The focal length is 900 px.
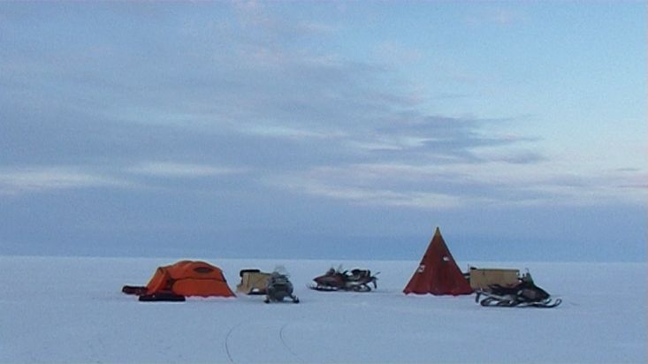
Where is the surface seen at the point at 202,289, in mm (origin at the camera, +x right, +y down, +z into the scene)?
(-2786, 2471, 20625)

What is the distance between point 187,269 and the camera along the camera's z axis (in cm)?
2069

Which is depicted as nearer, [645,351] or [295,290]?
[645,351]

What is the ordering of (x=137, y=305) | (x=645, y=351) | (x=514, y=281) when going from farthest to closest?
(x=514, y=281)
(x=137, y=305)
(x=645, y=351)

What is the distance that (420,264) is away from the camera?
24.1 metres

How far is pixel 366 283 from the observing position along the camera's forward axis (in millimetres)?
24844

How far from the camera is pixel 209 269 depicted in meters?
20.9

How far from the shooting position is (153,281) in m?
21.0

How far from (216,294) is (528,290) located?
23.3 feet

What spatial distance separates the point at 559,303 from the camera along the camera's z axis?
65.8ft

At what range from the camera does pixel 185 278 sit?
20.5 meters

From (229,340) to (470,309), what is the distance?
7942 millimetres

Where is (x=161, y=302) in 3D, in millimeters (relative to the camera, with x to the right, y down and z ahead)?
(-3479, 2581, 19172)

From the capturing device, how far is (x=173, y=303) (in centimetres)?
1895

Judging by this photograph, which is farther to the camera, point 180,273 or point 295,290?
point 295,290

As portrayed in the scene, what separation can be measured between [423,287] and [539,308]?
15.6 feet

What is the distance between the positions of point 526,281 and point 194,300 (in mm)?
7525

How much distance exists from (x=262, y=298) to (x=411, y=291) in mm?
4376

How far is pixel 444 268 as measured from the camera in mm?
23672

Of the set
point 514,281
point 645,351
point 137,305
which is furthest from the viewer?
point 514,281

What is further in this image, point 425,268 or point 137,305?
point 425,268

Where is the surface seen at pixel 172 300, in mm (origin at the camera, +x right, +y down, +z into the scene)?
(-3309, 2603, 19625)

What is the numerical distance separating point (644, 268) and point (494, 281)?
163 ft
